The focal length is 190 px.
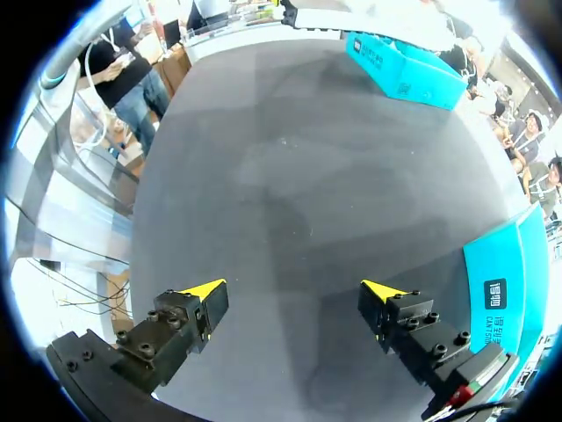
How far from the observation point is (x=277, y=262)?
250mm

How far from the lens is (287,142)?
32.1 cm

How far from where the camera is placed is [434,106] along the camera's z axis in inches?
14.96

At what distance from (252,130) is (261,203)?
0.166 meters

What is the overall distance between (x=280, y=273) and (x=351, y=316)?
0.117 meters

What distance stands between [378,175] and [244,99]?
35.6cm

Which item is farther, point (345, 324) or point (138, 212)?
point (138, 212)

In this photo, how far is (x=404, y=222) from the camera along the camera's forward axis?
262 mm

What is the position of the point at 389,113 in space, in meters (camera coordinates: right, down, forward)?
(0.232, -0.247, 0.352)

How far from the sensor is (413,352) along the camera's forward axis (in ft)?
0.140

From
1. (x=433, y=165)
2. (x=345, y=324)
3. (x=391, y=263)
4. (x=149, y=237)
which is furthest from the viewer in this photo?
(x=433, y=165)

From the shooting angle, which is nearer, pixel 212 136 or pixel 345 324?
pixel 345 324

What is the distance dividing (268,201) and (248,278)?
0.388 feet

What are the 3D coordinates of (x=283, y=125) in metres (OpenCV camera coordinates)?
(-0.021, -0.182, 0.338)

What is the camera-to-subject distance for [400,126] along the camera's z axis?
13.30 inches

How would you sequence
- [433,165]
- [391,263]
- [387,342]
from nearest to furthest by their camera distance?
1. [387,342]
2. [391,263]
3. [433,165]

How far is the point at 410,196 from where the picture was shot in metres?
0.278

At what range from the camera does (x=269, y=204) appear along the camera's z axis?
28.0 cm

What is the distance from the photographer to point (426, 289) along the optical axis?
8.77 inches

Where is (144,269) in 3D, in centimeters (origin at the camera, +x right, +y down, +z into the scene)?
(-27.4, 9.8, 24.7)

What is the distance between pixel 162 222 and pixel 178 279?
0.110m

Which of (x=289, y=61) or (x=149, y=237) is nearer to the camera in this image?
(x=149, y=237)

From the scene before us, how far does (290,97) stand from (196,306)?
0.447 meters
